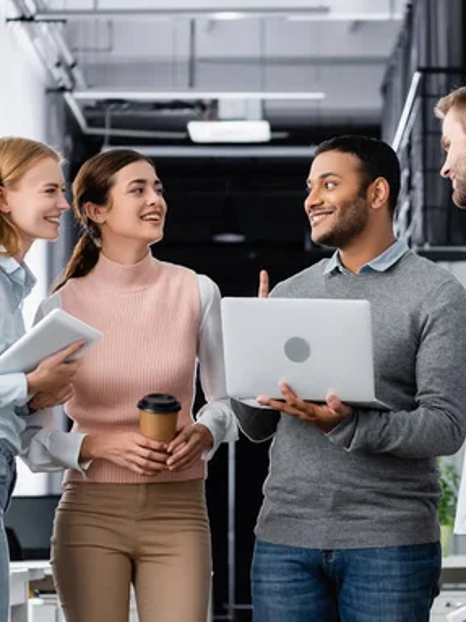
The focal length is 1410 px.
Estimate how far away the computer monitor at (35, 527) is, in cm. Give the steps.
Endpoints: (32, 496), (32, 559)
Real span ≈ 20.5 cm
Apparent span = 559 - 496 = 63 px
Distance from the camera = focal length · real span / apparent span = 1410 · 20.5 / 63 = 458.8 cm
